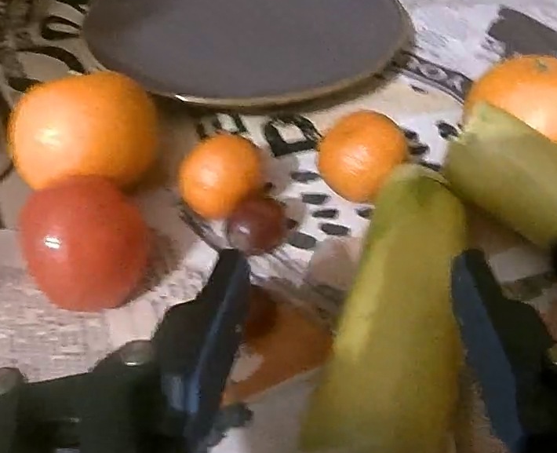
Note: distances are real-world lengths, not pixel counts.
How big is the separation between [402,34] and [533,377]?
0.710ft

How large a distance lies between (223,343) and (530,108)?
143mm

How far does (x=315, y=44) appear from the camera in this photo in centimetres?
25.5

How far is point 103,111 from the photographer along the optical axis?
0.531 ft

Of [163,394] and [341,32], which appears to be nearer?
[163,394]

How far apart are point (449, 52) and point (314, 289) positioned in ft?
0.609

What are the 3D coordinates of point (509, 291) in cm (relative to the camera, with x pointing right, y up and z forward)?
(8.2, -2.6, 15.9)

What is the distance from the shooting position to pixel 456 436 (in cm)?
12.9

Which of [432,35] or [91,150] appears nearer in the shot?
[91,150]

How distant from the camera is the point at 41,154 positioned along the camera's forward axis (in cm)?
15.8

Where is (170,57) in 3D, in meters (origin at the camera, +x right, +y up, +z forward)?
(-0.060, 0.088, 0.243)

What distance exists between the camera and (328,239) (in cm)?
18.1

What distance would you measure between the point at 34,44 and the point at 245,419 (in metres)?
0.269

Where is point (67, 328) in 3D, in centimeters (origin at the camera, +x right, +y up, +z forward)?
(-7.3, -3.7, 15.3)

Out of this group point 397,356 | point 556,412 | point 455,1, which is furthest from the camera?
point 455,1

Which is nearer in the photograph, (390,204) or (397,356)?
(397,356)

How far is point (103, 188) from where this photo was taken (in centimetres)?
15.3

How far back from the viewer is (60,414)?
0.074m

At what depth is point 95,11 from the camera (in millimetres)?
255

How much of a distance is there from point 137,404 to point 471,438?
102 millimetres

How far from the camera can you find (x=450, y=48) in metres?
0.270

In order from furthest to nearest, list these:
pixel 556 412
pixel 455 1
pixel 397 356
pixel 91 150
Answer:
pixel 455 1
pixel 91 150
pixel 397 356
pixel 556 412

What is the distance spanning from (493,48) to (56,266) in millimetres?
275
